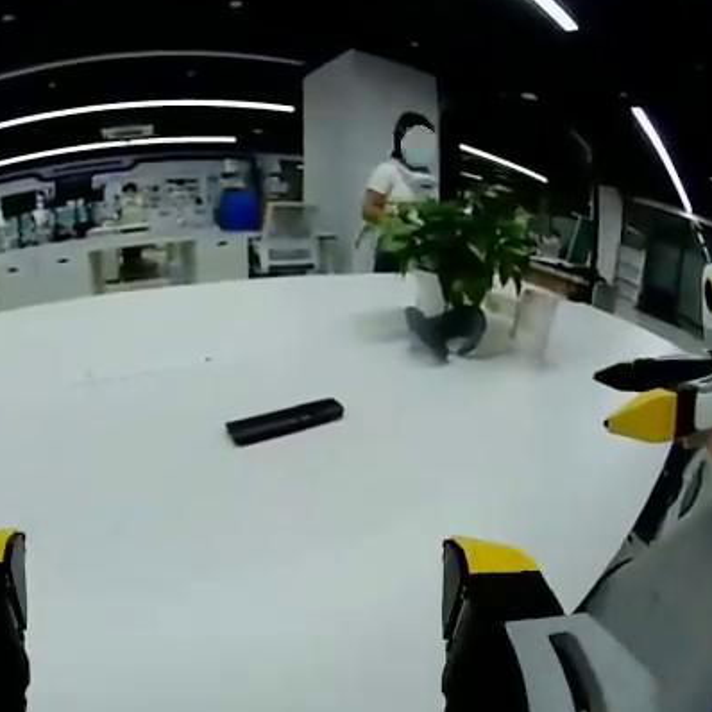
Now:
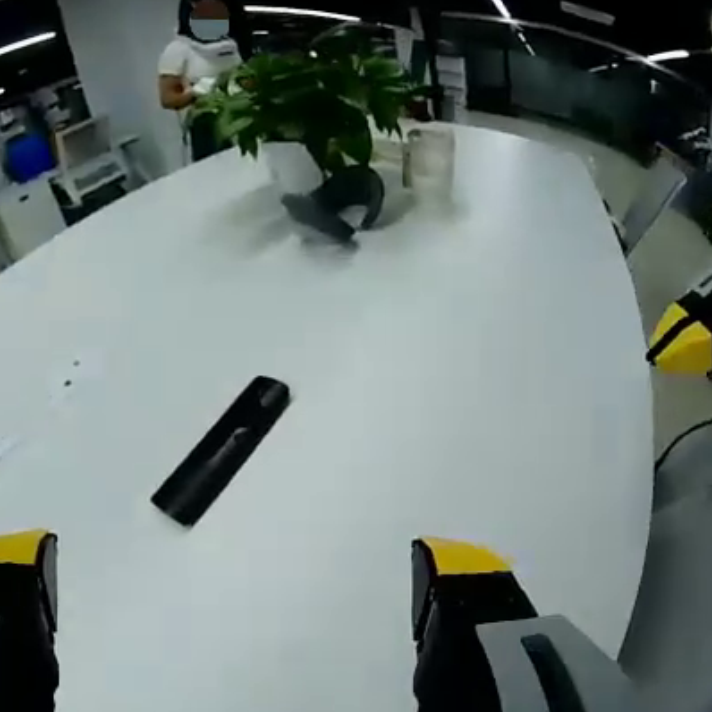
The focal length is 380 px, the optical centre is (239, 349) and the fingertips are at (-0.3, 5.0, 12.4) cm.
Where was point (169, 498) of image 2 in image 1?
[237, 427]
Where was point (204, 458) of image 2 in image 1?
[271, 420]
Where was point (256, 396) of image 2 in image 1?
[322, 406]
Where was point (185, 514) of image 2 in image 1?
[243, 439]
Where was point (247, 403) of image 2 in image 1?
[315, 406]
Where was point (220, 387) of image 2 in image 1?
[304, 397]
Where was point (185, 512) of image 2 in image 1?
[244, 439]
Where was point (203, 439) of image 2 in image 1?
[275, 411]
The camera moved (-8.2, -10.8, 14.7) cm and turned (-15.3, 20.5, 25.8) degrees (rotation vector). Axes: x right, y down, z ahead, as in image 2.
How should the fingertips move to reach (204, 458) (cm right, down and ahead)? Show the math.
Match in image 1: (271, 420)
Lens distortion: small
Corrected for the turn = (271, 420) rotated by (15.3, -20.5, -25.8) degrees = (142, 330)
Disparity in y = 330 - 458 = -128 px
Pixels from centre = 330 - 349 = -19 px
Depth = (focal length * move down - pixels from centre * move ahead) / disparity = (380 * (-10.8) - (-19) * 14.7) / (-128) = (-4104 - (-279.3)) / (-128) = -3824.7 / (-128) = 29.9 cm
Right of the camera: about -2.8 cm
Down from the camera: about 8.9 cm
Offset = (right, down, depth) - fingertips = (-2.8, 8.9, 29.9) - (-0.3, 5.0, 12.4) = (-2.5, 3.9, 17.5) cm
Between the fingers? no
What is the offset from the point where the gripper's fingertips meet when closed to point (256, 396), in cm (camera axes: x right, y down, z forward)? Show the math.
Match in image 1: (322, 406)
Lens distortion: small
Corrected for the turn = (322, 406) rotated by (15.3, -20.5, -25.8) degrees = (182, 295)
Disparity in y = 295 - 396 = -101 px
Pixels from centre = 295 - 349 = -54 px
Depth = (focal length * move down - pixels from centre * move ahead) / disparity = (380 * (-10.8) - (-54) * 14.7) / (-101) = (-4104 - (-793.8)) / (-101) = -3310.2 / (-101) = 32.8 cm
Right of the camera = (x - centre x) * depth / focal length = (256 - 239) * 32.8 / 380 = 1.5 cm
Down from the camera = (y - centre y) * depth / focal length = (396 - 349) * 32.8 / 380 = 4.1 cm
Offset = (right, down, depth) - fingertips = (1.5, 4.1, 32.8) - (-0.3, 5.0, 12.4) = (1.8, -0.9, 20.4) cm
Between the fingers? no
